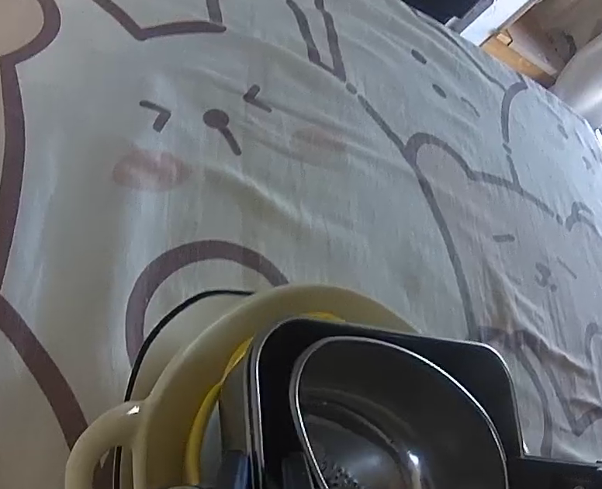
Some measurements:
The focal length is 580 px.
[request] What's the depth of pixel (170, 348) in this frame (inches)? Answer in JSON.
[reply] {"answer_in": 8.9}
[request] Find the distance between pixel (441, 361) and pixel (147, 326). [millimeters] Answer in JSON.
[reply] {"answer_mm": 140}
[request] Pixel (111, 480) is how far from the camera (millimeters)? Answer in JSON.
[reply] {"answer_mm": 174}
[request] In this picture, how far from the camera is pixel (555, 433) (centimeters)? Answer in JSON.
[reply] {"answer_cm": 41.1}
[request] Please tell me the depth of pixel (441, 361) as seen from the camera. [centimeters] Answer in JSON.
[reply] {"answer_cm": 21.9}
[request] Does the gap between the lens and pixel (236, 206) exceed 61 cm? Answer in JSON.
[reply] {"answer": false}
